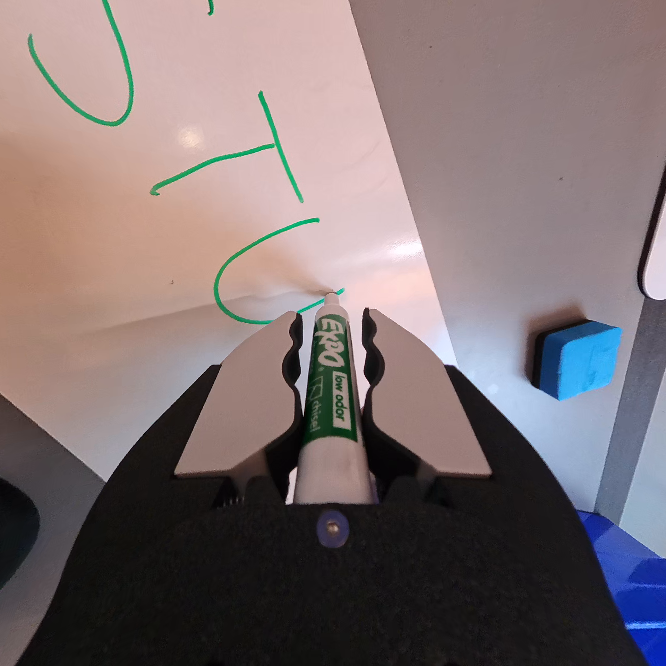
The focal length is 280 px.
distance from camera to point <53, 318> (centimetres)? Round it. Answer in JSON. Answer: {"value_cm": 13}
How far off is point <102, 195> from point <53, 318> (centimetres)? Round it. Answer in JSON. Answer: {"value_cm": 6}
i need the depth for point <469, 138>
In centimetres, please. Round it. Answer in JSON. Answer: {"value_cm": 15}
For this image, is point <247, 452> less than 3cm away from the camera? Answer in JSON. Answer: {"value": false}
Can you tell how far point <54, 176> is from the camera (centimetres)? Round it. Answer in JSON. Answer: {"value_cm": 12}
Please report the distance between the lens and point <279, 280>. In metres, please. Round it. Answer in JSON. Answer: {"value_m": 0.15}
